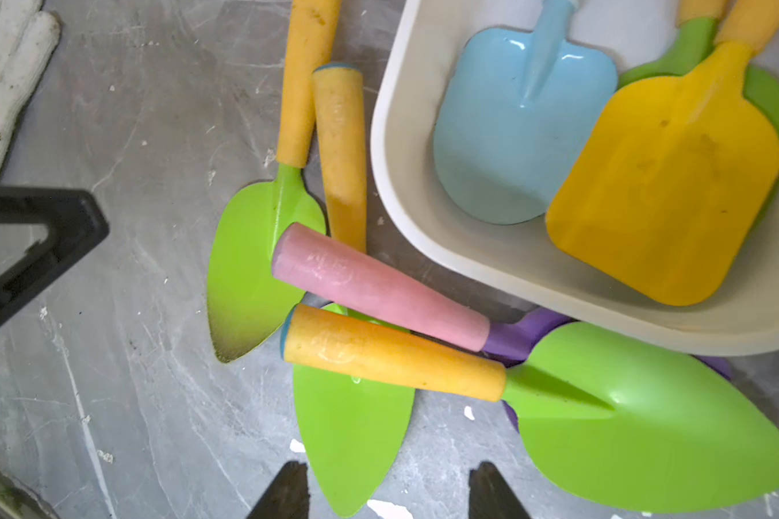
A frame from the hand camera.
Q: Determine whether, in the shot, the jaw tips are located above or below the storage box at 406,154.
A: below
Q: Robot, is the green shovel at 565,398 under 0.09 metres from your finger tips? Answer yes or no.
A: no
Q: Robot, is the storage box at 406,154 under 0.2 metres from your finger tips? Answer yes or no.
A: yes
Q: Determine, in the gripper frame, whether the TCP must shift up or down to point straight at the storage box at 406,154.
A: up
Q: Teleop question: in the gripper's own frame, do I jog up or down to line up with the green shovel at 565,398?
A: down
